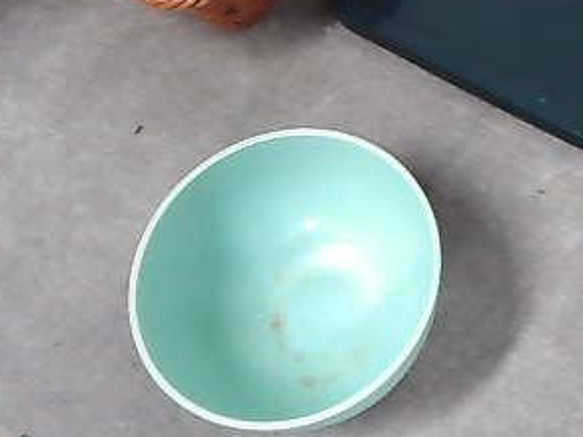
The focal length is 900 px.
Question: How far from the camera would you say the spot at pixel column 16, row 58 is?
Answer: Roughly 0.496 m

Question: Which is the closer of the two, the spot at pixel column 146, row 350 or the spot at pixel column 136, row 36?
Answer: The spot at pixel column 146, row 350

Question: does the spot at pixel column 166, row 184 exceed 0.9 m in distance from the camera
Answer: Nope

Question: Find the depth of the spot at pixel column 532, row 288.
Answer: Roughly 0.355 m

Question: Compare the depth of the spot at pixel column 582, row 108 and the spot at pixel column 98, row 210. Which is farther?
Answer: The spot at pixel column 98, row 210

